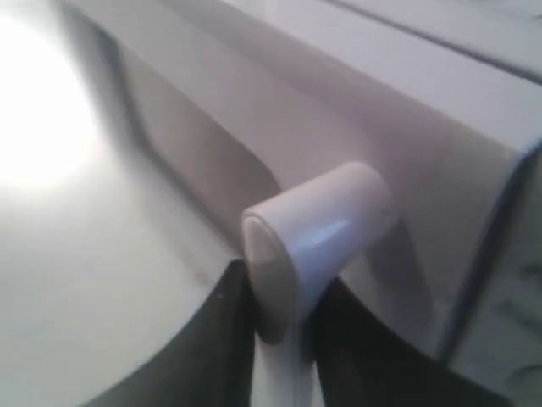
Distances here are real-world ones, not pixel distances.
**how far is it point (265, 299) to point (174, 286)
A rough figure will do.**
About 26 cm

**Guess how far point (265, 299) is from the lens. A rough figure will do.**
About 10 cm

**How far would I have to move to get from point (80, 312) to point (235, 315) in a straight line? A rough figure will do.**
About 28 cm

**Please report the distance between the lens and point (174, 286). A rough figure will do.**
About 34 cm

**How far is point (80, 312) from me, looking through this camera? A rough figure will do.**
About 32 cm

